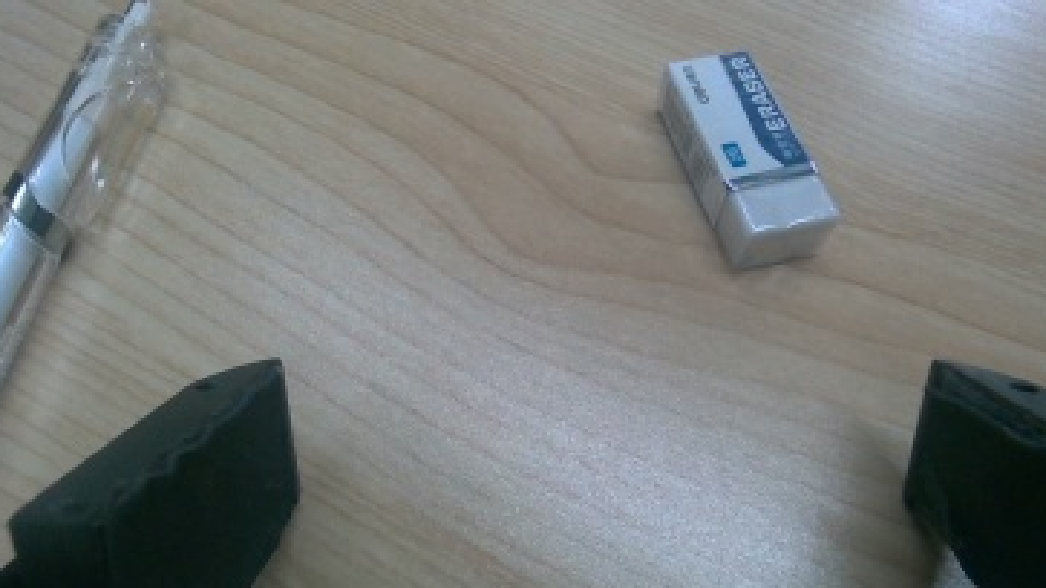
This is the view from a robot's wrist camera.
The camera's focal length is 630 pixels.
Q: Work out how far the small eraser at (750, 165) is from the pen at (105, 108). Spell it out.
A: thirteen centimetres
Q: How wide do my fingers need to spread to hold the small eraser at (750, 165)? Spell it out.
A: two centimetres
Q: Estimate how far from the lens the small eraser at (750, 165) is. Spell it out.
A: eleven centimetres
